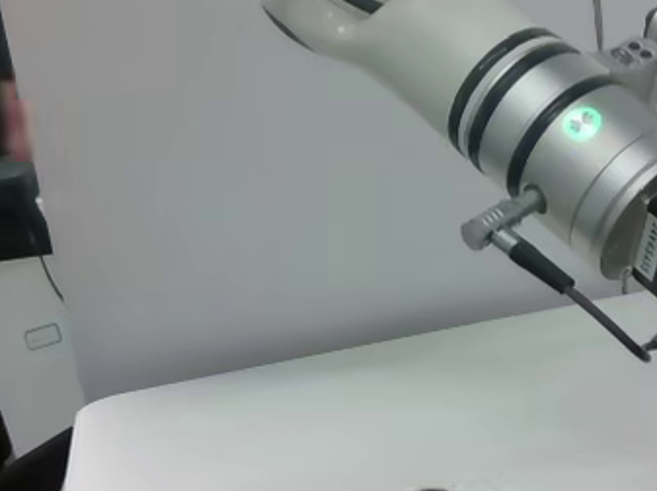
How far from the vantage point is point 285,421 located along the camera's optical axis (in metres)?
0.69

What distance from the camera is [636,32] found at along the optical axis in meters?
0.83

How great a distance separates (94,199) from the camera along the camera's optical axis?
815mm

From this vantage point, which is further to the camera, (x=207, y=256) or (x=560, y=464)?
(x=207, y=256)

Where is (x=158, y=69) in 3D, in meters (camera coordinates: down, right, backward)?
(-0.119, -0.115, -0.802)

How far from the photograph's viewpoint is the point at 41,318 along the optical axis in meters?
1.59

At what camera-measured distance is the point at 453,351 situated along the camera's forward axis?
30.85 inches

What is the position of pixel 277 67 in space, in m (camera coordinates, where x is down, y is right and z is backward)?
(-0.122, -0.035, -0.810)

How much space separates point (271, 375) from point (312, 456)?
0.17m

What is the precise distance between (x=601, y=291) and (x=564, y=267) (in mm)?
31

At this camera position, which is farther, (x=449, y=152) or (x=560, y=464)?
(x=449, y=152)

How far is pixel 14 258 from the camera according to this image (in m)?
1.55

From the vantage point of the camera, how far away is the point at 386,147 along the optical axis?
0.83m

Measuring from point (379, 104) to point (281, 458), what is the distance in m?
0.29

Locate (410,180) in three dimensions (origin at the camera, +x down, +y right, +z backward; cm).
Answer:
(-4.6, 5.8, -83.5)

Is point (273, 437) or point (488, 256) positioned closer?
point (273, 437)

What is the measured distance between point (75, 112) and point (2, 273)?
0.82 metres

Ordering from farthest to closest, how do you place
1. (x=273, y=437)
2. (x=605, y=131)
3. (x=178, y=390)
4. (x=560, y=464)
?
(x=178, y=390) → (x=273, y=437) → (x=560, y=464) → (x=605, y=131)

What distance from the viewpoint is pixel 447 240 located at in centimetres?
84.7

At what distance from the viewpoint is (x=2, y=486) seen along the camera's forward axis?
0.74 m

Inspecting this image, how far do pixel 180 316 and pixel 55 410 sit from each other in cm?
84.4

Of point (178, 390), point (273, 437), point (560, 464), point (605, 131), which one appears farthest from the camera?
point (178, 390)

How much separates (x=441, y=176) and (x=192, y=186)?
17.6 centimetres
